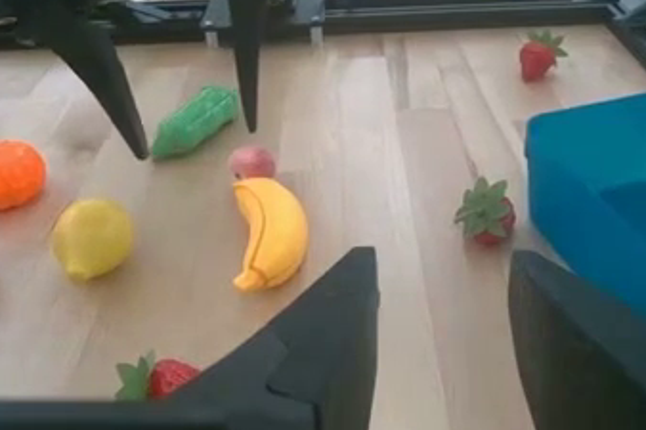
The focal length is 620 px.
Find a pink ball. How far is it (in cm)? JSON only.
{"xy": [253, 163], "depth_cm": 43.0}
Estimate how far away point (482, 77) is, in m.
0.58
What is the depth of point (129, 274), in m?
0.38
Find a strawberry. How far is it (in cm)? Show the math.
Pixel: (486, 215)
Edges: (476, 242), (500, 182)
Size in pixels = √((500 - 476)² + (242 - 182)²) = 65 px
Real size ≈ 4.1 cm
Depth = focal length × real size / size in pixels = 620 × 4.1 / 65 = 39.1 cm
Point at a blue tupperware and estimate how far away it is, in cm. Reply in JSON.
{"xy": [639, 157], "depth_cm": 43.0}
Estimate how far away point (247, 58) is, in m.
0.34
